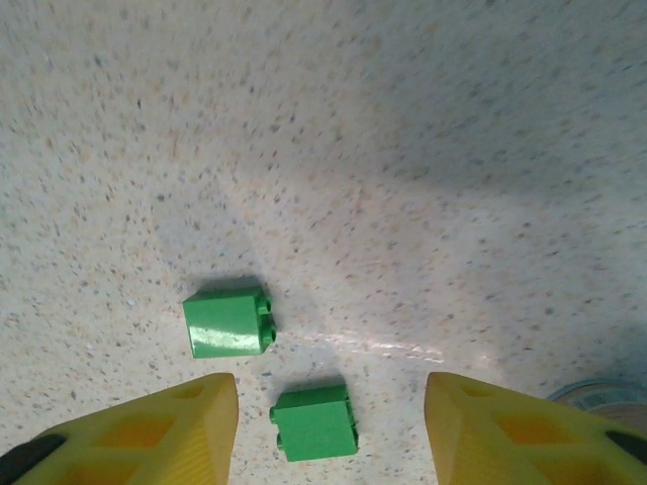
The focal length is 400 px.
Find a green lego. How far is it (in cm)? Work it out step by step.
Pixel: (315, 421)
Endpoints: (279, 428), (352, 419)
Span in pixels = √((352 − 279)² + (428 − 419)²) = 74 px
Actual span ≈ 3.9 cm
Depth = focal length × actual span / span in pixels = 400 × 3.9 / 74 = 21.1 cm
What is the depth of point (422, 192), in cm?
18.9
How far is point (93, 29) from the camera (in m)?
0.20
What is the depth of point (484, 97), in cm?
17.7
